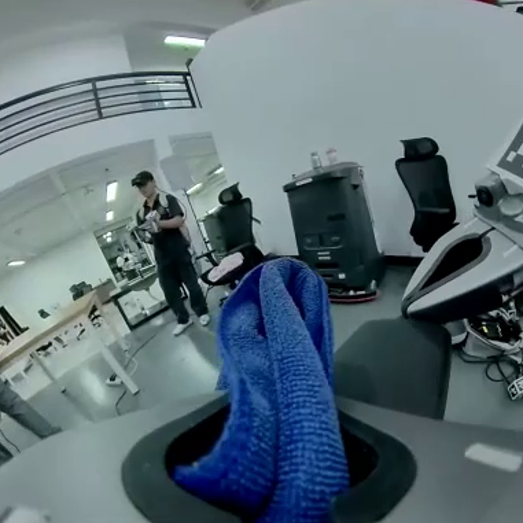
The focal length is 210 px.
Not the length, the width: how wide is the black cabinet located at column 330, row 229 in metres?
around 0.62m
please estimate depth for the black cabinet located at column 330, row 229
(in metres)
around 1.46m
